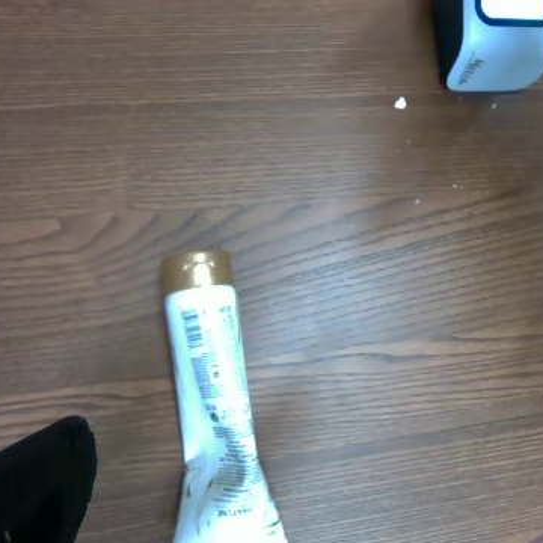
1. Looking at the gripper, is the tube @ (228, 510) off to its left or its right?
left
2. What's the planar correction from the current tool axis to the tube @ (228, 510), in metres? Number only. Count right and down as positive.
-0.073, 0.195
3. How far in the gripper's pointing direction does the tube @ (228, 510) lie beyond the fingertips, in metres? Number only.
0.137
